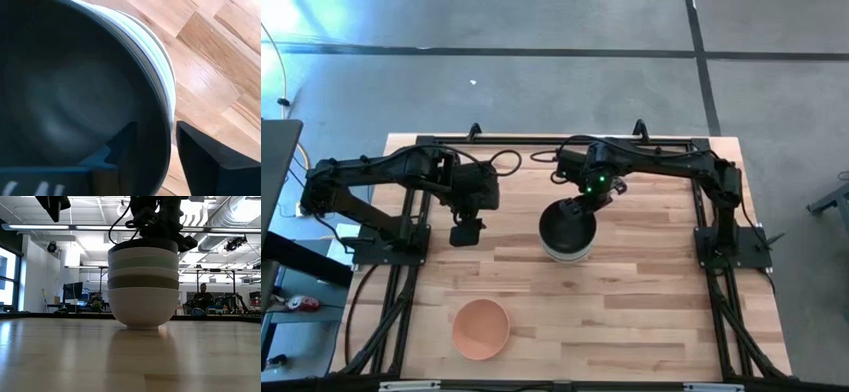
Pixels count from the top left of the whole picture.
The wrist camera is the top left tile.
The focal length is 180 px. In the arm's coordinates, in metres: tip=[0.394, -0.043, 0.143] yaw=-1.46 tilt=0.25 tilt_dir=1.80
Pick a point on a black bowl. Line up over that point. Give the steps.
Black bowl: at (57, 93)
Where the gripper would land: (176, 71)
Error right in the picture ≈ -0.090 m
Error up in the picture ≈ 0.007 m (measured parallel to the ground, though from here the point appears below the landing spot)
Picture right, in the arm's axes = (cos(yaw), sin(yaw)) = (cos(-1.46), sin(-1.46)) = (0.111, -0.994)
Picture up, in the arm's axes = (-sin(yaw), cos(yaw)) = (0.994, 0.111)
Move = error right × picture right + error up × picture up = -0.090 × (0.111, -0.994) + 0.007 × (0.994, 0.111) = (-0.003, 0.090) m
New position = tip + move = (0.394, -0.043) + (-0.003, 0.090) = (0.391, 0.047) m
Distance to move = √((-0.003)² + 0.090²) = 0.090 m
Lined up before moving (within 0.02 m)? 0.090 ≥ 0.02, so no
